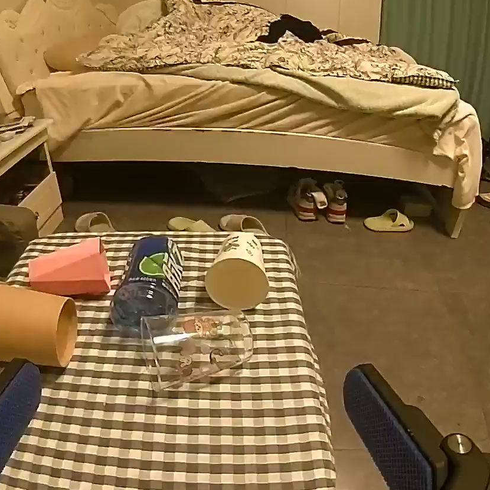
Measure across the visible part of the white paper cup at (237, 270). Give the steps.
Actual size ≈ 6.8 cm
Edges: (205, 278), (264, 265)
Size in the image = √((264 − 205)² + (278 − 265)²) = 60 px
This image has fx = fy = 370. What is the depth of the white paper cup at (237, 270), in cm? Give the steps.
Distance from the camera = focal length × actual size / size in the image = 370 × 6.8 / 60 = 41.9 cm
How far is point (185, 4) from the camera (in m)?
1.530
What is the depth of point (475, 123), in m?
1.060
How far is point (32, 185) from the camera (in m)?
1.358
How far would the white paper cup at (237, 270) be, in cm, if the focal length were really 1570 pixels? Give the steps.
Distance from the camera = focal length × actual size / size in the image = 1570 × 6.8 / 60 = 177.9 cm
